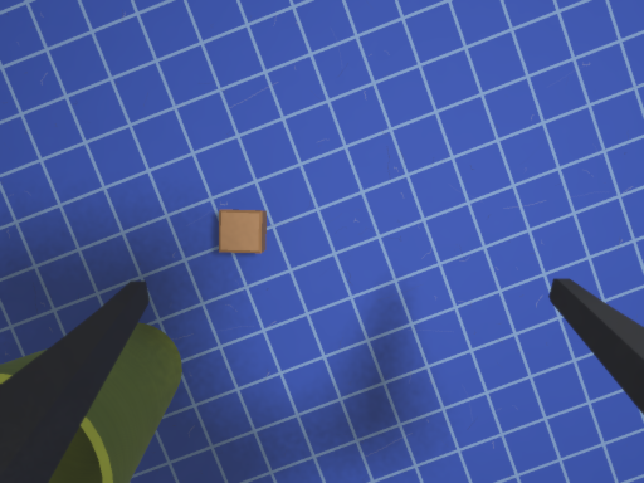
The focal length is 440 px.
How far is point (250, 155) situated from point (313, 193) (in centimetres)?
3.5

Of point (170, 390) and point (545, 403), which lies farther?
point (545, 403)

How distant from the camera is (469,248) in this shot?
0.706 ft

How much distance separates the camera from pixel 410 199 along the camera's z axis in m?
0.214

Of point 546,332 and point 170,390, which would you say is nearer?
point 170,390

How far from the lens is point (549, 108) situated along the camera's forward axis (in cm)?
21.1

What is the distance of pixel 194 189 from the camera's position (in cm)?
21.3

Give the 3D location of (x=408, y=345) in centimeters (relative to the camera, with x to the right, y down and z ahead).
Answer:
(4.3, 5.2, 21.9)

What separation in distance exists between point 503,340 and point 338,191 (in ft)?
0.363

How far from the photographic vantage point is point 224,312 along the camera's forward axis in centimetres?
21.7

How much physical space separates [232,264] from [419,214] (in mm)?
95

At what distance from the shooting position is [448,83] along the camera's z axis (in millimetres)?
210

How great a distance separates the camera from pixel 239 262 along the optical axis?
0.215 m

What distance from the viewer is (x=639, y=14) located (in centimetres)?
20.8

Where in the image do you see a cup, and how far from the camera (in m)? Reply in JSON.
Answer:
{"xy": [120, 409], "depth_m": 0.142}

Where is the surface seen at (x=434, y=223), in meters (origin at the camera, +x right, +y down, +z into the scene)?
(0.055, -0.009, 0.214)

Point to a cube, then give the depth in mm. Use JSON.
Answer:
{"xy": [242, 230], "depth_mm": 195}

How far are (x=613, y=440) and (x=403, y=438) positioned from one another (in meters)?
0.107
